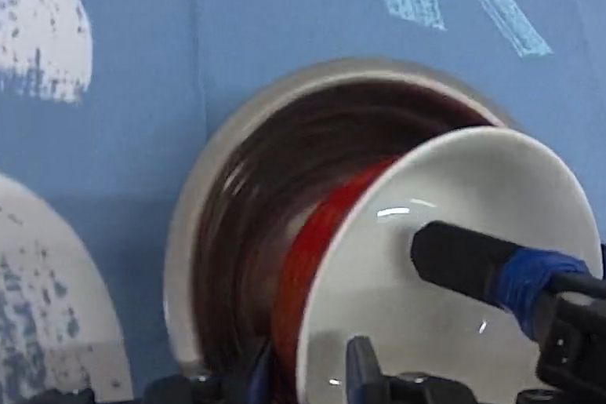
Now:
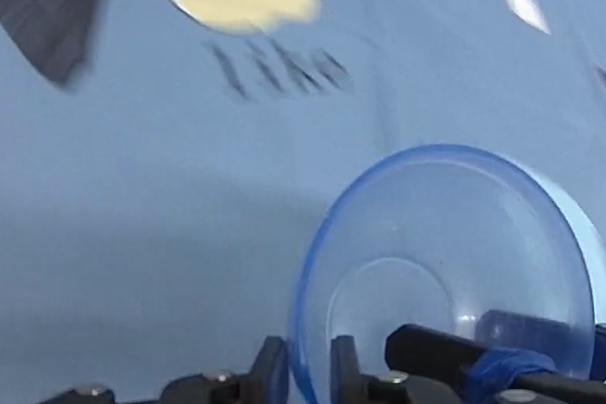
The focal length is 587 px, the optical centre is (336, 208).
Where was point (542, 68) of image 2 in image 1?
out of view
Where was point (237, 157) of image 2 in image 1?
out of view
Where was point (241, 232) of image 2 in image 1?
out of view
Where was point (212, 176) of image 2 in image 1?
out of view
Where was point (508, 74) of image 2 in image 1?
out of view
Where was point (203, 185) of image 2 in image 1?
out of view
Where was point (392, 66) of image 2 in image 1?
out of view
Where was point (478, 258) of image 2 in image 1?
out of view
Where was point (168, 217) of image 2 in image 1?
out of view
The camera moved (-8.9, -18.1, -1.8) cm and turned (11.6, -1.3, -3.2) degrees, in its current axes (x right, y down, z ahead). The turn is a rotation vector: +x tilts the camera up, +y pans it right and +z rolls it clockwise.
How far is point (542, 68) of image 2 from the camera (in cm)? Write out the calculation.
In image 1: out of view, so can't triangulate
Depth ≈ 47.4 cm
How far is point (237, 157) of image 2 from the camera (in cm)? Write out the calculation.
In image 1: out of view, so can't triangulate
Depth ≈ 28.6 cm
